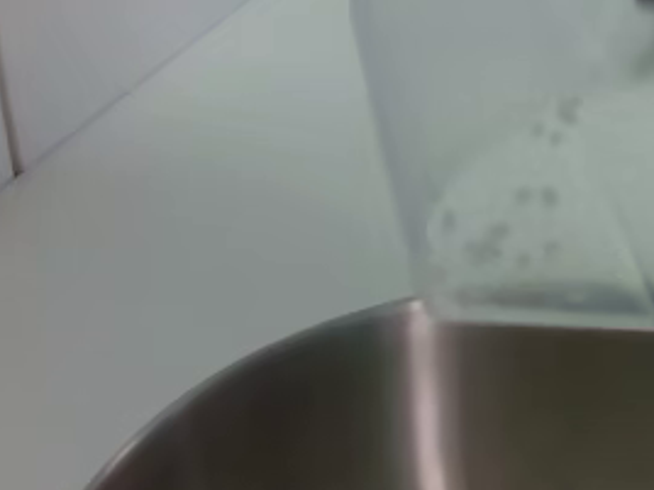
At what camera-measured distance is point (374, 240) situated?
1.805ft

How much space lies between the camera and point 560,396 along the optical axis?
0.37 metres

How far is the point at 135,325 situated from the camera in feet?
1.68

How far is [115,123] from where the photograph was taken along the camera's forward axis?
63.4 centimetres

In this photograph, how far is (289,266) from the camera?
538mm

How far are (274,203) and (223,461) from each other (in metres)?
0.25

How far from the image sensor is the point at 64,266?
545 mm

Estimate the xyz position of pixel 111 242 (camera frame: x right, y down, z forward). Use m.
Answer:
(-0.080, -0.001, 0.557)

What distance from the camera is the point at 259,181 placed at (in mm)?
589

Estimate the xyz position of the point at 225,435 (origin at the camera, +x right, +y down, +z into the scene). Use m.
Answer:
(-0.023, 0.043, 0.336)

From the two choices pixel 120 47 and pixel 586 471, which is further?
pixel 120 47

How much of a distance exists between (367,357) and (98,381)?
0.16 metres

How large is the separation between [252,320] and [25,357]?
76mm

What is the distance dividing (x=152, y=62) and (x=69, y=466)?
0.26 meters

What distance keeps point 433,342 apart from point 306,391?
1.41 inches

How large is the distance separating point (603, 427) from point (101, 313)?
0.21 metres

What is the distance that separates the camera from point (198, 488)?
0.33 m

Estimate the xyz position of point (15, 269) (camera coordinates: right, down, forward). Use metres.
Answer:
(-0.112, 0.009, 0.546)

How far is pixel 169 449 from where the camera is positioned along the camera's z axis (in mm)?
325
